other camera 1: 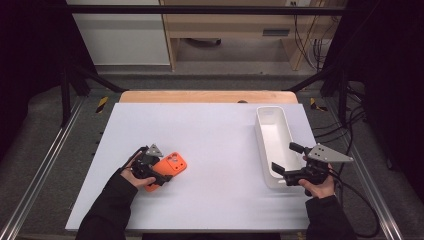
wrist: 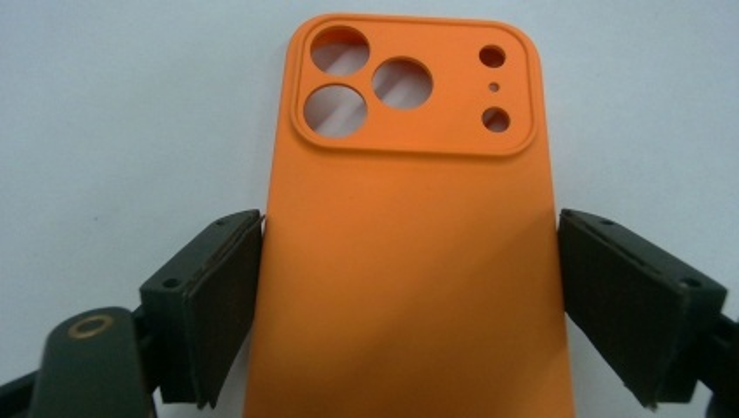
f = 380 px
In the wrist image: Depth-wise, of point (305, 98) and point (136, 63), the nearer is point (305, 98).
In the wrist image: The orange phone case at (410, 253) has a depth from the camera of 85 millimeters.
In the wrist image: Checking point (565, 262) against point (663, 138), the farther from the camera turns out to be point (663, 138).
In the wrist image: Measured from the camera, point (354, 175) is 90 millimeters away.
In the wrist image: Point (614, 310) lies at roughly 69 millimeters from the camera.
